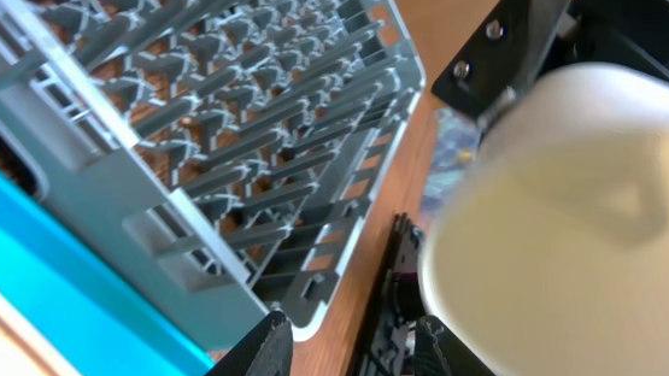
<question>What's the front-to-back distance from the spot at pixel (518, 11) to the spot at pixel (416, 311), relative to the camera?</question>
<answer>33.7 cm</answer>
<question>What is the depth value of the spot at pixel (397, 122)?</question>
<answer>49.6 cm</answer>
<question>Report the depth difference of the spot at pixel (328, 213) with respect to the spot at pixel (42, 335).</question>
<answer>16.0 cm</answer>
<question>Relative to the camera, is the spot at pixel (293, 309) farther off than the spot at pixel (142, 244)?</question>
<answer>Yes</answer>
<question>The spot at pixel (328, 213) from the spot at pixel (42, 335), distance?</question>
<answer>23.4 cm</answer>
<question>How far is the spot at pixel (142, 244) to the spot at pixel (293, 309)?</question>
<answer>11.2 cm</answer>
